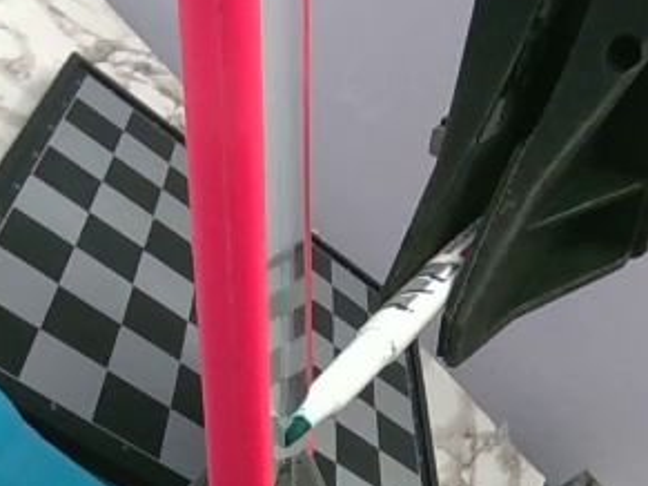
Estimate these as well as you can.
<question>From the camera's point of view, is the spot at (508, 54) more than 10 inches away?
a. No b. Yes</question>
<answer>a.</answer>
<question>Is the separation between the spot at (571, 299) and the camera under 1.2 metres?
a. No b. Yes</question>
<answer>b.</answer>
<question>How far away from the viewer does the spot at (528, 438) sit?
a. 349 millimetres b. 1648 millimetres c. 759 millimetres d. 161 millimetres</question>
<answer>c.</answer>
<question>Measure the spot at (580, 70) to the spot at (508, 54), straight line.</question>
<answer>18 millimetres</answer>
